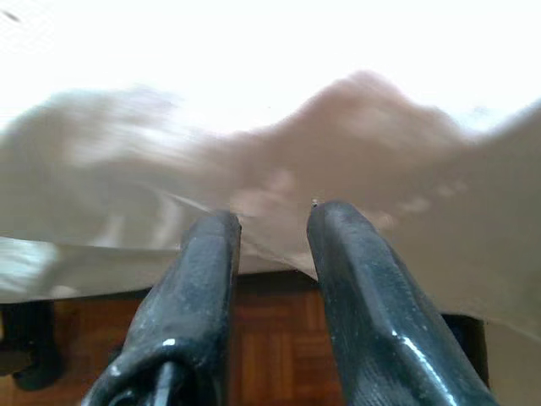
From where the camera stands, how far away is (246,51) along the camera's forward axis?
0.124 m

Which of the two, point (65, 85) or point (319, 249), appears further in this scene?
point (65, 85)

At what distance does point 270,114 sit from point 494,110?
0.090m

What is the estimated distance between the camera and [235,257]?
0.075m

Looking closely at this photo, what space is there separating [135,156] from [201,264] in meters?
0.096

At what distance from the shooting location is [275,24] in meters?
0.122

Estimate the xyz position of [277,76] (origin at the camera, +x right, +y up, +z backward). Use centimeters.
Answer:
(0.3, 4.6, -12.7)

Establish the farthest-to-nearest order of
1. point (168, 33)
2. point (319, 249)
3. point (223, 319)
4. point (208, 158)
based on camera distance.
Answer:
point (208, 158) → point (168, 33) → point (319, 249) → point (223, 319)

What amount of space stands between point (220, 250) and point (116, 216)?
0.148 m

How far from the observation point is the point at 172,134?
136 millimetres

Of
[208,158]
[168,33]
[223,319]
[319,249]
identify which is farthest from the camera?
[208,158]

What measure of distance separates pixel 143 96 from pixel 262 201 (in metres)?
0.068

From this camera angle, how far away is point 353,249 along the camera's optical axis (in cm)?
7.0

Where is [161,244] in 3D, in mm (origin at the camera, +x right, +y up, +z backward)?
(-70, -30, -219)

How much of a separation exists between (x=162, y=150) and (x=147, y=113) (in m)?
0.016

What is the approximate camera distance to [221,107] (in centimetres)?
13.0

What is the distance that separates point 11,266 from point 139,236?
0.124 metres

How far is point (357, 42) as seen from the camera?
125 mm

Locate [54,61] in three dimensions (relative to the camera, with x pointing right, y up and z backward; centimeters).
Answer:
(-7.7, 4.9, -12.0)

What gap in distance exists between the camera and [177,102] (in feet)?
0.419

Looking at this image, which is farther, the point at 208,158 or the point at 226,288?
the point at 208,158

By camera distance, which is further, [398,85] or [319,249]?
[398,85]

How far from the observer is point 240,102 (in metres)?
0.131
